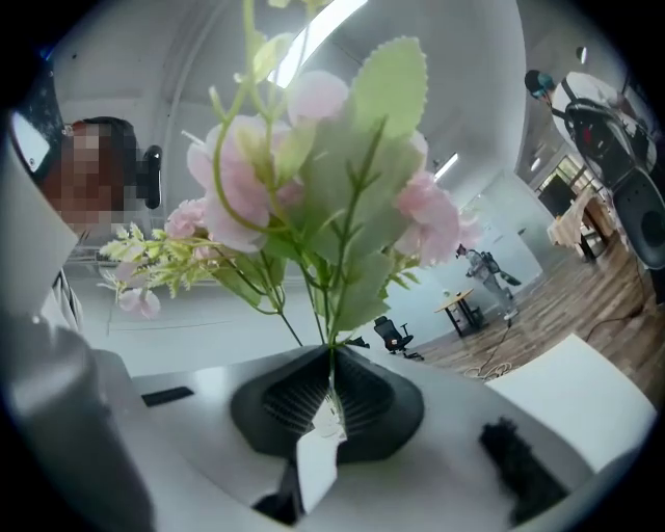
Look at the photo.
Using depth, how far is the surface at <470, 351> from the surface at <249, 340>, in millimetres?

Around 3746 millimetres, point to point.

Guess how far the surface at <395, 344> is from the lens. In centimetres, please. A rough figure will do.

I'd estimate 305 centimetres.

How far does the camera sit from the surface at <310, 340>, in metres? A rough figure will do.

Estimated at 3.22 metres.

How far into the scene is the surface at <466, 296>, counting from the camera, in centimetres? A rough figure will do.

Looks like 292 centimetres.

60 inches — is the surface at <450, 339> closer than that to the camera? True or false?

False

